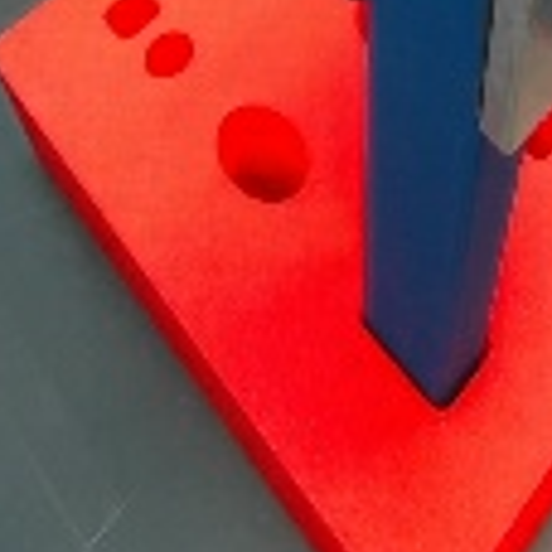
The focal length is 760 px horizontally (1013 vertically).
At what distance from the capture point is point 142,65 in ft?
0.934

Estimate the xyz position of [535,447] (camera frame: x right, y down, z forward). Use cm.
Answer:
(7.1, 3.6, 20.3)

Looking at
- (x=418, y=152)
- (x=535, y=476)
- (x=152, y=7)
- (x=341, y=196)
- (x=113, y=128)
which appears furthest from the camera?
(x=152, y=7)

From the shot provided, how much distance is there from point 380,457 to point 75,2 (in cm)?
18.4

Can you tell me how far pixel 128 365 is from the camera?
29.4 cm

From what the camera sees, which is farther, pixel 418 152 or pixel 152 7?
pixel 152 7

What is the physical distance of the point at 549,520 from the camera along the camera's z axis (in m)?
0.243

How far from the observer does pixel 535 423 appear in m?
0.206

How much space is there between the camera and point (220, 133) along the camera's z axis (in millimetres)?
268

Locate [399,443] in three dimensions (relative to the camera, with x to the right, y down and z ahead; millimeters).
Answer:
(34, 35, 211)

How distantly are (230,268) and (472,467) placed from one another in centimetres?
8.7

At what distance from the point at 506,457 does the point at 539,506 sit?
0.024 meters

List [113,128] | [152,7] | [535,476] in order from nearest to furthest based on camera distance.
[535,476]
[113,128]
[152,7]

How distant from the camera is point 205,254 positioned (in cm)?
24.7

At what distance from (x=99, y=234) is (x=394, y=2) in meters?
0.180

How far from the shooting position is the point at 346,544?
204mm

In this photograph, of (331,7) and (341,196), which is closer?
(341,196)

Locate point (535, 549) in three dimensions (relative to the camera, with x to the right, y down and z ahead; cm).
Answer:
(8.3, 6.6, 24.1)

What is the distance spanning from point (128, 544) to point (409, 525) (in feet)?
0.348

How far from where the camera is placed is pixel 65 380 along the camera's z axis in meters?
0.296

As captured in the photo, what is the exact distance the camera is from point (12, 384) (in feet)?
0.981

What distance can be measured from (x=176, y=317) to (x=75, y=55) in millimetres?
98

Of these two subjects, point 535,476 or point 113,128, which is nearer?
point 535,476
